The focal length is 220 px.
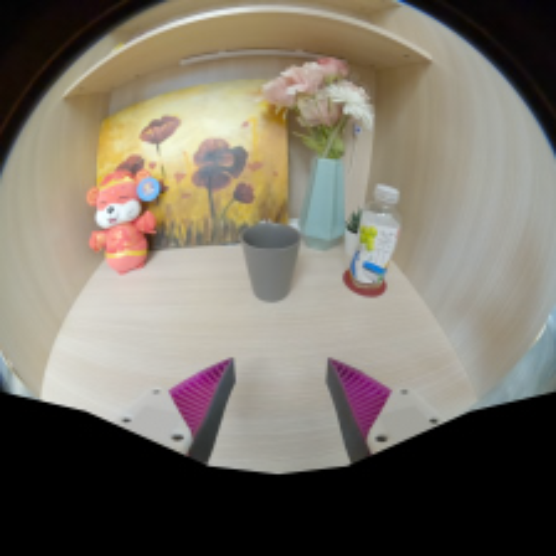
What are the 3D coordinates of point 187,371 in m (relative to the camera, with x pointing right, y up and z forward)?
(-0.118, -0.121, 0.244)

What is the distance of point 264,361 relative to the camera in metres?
0.27

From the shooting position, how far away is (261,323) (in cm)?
31.5

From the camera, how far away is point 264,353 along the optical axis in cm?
27.4

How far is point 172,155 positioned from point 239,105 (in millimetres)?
183

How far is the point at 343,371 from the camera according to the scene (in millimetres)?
130

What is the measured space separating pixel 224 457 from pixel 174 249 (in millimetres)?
452

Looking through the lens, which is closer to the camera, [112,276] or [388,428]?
[388,428]

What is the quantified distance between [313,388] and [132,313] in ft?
1.03

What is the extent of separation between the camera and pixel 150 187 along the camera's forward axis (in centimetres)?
36.7

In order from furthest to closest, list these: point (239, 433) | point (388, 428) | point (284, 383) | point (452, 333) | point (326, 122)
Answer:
point (326, 122) → point (452, 333) → point (284, 383) → point (239, 433) → point (388, 428)

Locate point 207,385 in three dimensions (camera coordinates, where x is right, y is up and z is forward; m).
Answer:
(-0.042, -0.064, 0.112)

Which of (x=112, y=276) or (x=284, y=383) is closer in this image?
(x=284, y=383)

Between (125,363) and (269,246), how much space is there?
296 millimetres

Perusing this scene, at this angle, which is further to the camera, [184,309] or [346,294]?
[346,294]

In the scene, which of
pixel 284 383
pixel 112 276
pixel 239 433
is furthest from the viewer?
pixel 112 276

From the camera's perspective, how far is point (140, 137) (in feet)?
1.13

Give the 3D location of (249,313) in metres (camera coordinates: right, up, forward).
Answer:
(-0.045, -0.056, 0.330)

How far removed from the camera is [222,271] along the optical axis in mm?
415

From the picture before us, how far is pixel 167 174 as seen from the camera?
398 mm

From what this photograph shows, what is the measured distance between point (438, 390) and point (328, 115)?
1.585 ft

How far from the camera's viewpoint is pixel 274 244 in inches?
13.86

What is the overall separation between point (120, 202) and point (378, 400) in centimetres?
48.6
